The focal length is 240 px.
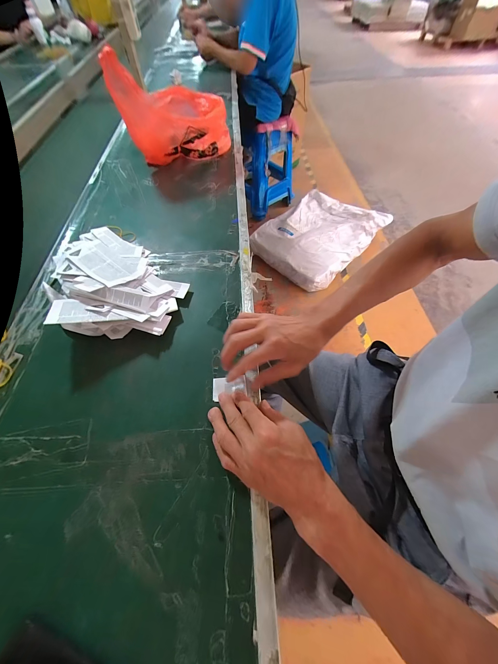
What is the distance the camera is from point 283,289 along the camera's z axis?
140.8 cm

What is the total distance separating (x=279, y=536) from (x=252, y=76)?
68.85 inches

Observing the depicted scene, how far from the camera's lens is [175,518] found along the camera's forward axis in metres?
0.285

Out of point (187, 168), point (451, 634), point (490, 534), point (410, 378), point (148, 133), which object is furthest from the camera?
point (187, 168)

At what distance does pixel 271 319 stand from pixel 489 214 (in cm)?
26.0

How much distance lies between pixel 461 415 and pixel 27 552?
0.479 metres

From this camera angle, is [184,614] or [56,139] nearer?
[184,614]

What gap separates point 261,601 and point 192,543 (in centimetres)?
8.8

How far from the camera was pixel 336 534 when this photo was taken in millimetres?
242

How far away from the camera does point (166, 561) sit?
26.4 cm

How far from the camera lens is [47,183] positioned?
1.379 m

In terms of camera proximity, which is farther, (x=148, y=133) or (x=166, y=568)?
(x=148, y=133)

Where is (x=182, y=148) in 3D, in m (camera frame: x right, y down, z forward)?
(-0.176, -0.482, 0.644)

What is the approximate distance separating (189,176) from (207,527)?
76.0cm

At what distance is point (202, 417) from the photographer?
0.344 metres

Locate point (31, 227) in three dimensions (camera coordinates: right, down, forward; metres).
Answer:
(-1.291, -0.620, 1.457)

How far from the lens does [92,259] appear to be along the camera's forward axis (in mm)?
457

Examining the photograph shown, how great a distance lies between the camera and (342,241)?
140.5cm

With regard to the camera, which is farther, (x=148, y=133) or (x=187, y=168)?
(x=187, y=168)

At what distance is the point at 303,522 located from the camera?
259 mm

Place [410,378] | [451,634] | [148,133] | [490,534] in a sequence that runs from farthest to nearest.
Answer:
[148,133]
[410,378]
[490,534]
[451,634]

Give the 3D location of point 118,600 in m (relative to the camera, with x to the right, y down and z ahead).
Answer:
(-0.131, 0.270, 0.246)

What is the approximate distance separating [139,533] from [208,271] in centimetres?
41.0
